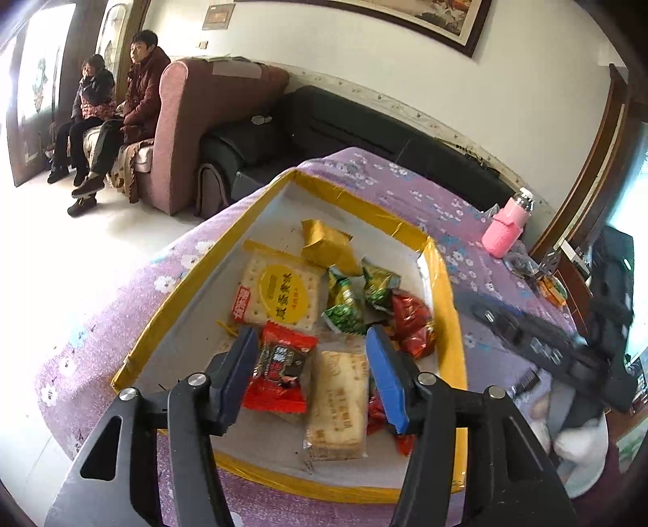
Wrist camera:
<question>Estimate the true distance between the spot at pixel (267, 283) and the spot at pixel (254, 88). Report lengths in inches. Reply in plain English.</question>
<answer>The 3D distance between the spot at pixel (267, 283) and the spot at pixel (254, 88) comes to 59.6 in.</answer>
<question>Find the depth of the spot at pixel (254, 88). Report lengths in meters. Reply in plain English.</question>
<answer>From where the picture was taken, the spot at pixel (254, 88) is about 1.202 m away.</answer>
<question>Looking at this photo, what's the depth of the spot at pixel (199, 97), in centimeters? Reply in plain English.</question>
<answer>The camera is separated from the spot at pixel (199, 97) by 91.0 cm.</answer>
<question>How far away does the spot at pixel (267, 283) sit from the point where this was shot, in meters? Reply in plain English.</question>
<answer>The z-distance from the camera to the spot at pixel (267, 283) is 0.196 m.</answer>
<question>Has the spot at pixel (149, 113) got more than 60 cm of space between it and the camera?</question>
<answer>yes</answer>
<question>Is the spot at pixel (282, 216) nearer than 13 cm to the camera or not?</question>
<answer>no</answer>
